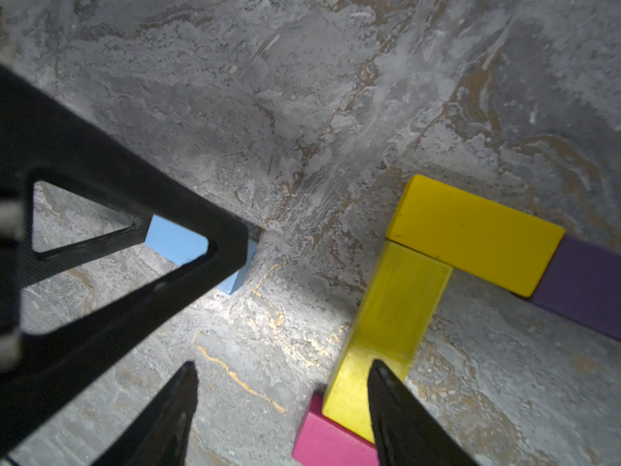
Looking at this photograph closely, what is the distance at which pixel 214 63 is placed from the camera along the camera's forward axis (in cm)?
14.8

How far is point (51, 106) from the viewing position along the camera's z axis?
0.04 meters

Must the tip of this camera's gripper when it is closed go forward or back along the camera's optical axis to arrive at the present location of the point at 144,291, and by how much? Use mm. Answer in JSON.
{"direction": "back", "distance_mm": 32}

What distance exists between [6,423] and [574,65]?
0.22m

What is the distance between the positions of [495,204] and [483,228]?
0.01m

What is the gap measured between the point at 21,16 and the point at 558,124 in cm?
33.4

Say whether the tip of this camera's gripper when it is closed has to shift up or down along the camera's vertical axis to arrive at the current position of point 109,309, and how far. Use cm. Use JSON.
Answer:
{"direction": "up", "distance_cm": 3.2}

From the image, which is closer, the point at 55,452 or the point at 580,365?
the point at 580,365

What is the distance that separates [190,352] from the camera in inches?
6.32

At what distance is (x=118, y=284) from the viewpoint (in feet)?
0.54

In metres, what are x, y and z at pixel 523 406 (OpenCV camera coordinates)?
(0.102, 0.078, 0.140)

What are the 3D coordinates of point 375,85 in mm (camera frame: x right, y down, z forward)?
(33, -72, 139)

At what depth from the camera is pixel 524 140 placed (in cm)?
13.0

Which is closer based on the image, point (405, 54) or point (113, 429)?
point (405, 54)

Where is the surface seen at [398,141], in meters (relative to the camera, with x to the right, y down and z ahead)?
(0.044, -0.043, 0.137)

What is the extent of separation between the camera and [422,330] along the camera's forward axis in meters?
0.13

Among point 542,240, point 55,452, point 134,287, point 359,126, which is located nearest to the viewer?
point 542,240

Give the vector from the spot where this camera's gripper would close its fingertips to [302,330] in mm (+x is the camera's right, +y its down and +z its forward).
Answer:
(4, 3, 55)

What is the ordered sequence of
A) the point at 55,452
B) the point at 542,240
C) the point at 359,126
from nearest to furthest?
the point at 542,240
the point at 359,126
the point at 55,452

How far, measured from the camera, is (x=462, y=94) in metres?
0.13

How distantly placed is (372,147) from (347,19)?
0.07 meters

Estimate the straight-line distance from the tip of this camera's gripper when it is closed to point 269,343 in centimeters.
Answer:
6.1

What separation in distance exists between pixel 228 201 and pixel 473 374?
0.16 metres

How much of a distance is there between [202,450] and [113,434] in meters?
0.07

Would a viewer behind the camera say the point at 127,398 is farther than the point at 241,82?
Yes

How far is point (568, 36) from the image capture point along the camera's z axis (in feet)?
0.42

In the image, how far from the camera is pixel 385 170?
139 millimetres
